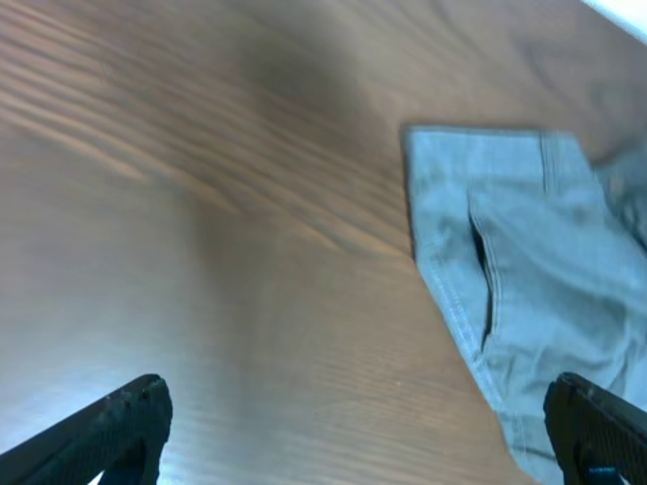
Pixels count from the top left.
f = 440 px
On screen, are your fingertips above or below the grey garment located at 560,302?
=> below
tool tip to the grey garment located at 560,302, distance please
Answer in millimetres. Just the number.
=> 332
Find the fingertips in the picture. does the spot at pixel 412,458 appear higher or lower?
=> lower
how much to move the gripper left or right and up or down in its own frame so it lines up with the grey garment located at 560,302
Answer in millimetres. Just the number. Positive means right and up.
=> 173, -140
